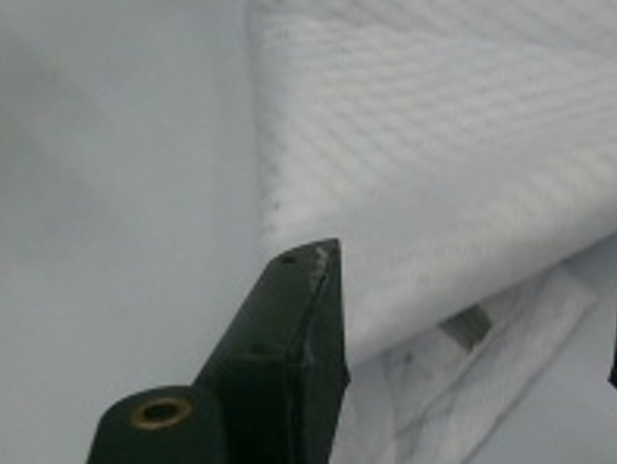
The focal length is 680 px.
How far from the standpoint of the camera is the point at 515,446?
14.9cm

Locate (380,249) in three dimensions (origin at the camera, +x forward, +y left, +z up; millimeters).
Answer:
(173, -19, -4)

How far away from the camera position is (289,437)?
0.072 metres

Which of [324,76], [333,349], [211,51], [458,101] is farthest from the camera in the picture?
[211,51]

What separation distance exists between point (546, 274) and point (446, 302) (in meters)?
0.028

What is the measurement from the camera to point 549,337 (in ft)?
0.512

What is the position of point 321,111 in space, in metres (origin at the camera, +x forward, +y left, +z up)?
(0.220, -0.005, 0.038)

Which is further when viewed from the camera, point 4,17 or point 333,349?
point 4,17

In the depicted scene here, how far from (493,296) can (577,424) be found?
0.037 m

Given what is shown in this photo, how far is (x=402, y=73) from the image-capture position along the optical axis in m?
0.215

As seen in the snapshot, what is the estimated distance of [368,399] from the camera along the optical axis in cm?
16.9

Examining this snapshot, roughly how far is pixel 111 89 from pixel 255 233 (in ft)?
0.316

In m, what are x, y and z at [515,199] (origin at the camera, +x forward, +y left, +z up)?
(0.164, -0.051, 0.008)

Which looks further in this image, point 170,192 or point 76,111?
point 76,111

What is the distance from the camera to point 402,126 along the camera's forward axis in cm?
20.2

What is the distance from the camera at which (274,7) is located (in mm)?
254

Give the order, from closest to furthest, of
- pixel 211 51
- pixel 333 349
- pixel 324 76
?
pixel 333 349
pixel 324 76
pixel 211 51

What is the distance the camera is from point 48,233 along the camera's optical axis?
244 mm

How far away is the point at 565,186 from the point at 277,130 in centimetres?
9.8

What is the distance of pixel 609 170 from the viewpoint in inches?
6.21

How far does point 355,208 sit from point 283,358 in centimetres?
12.3

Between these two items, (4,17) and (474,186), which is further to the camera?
(4,17)

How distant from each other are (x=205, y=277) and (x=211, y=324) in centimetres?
1.6
